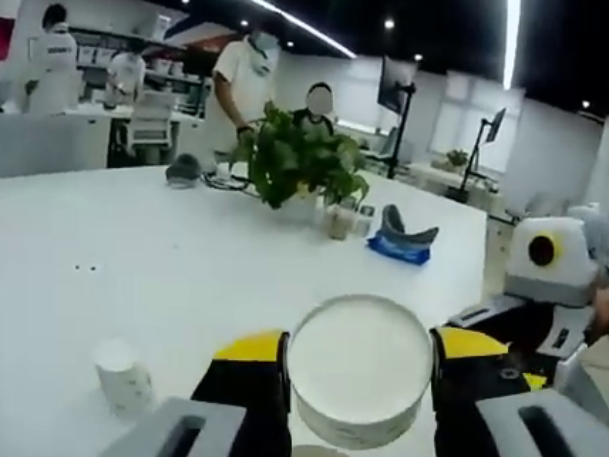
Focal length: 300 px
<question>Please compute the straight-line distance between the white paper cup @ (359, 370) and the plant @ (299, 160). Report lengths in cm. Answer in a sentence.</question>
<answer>Between the white paper cup @ (359, 370) and the plant @ (299, 160), the distance is 70.0 cm.</answer>
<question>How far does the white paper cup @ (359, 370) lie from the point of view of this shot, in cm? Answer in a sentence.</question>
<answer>Along the camera's viewing axis, the white paper cup @ (359, 370) is 9.5 cm out.</answer>
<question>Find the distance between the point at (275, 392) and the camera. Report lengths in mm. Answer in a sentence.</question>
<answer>The point at (275, 392) has a depth from the camera of 75 mm.</answer>
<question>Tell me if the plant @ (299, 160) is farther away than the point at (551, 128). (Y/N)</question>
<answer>N.</answer>
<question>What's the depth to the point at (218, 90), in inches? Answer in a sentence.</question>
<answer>Seen from the camera, the point at (218, 90) lies at a depth of 56.8 in.</answer>
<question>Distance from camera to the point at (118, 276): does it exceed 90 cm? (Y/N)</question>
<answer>N.</answer>
